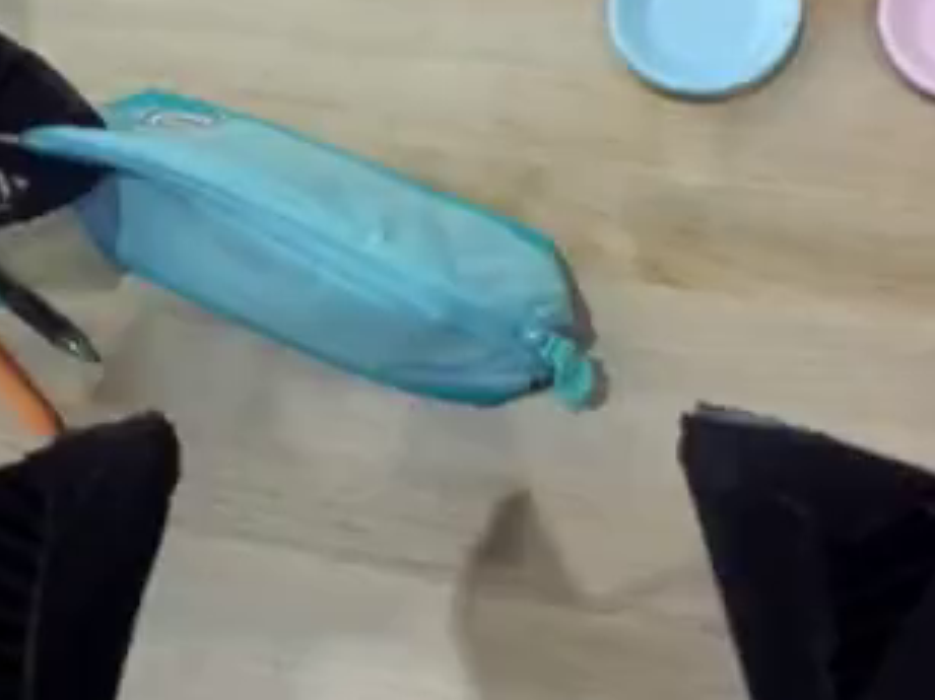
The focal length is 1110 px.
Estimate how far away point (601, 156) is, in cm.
47.9
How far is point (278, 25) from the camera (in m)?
0.518
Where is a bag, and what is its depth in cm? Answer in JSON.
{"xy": [351, 263], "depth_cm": 39.0}
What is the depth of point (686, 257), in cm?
46.4
